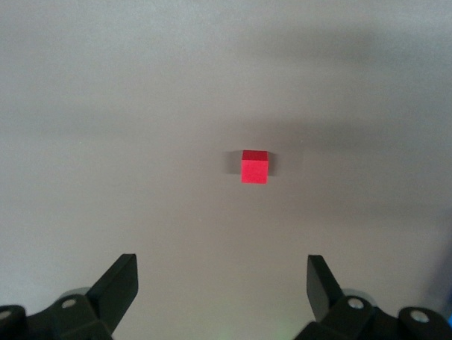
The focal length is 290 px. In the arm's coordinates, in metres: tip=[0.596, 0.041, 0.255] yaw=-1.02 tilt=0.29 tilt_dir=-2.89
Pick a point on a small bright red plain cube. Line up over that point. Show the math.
Small bright red plain cube: pixel (254, 161)
Where the gripper would land: (248, 143)
Offset right in the image ≈ 0.009 m
Offset up in the image ≈ -0.015 m
Image right, in the arm's axes = (cos(yaw), sin(yaw)) = (cos(-1.02), sin(-1.02)) = (0.523, -0.852)
Image up, in the arm's axes = (-sin(yaw), cos(yaw)) = (0.852, 0.523)
Move = offset right * image right + offset up * image up = 0.009 * (0.523, -0.852) + (-0.015) * (0.852, 0.523) = (-0.008, -0.016) m
New position = tip + move = (0.596, 0.041) + (-0.008, -0.016) = (0.588, 0.025) m
Distance to move = sqrt((-0.008)^2 + (-0.016)^2) = 0.018 m
Lined up before the move (within 0.02 m)? 0.018 < 0.02, so yes
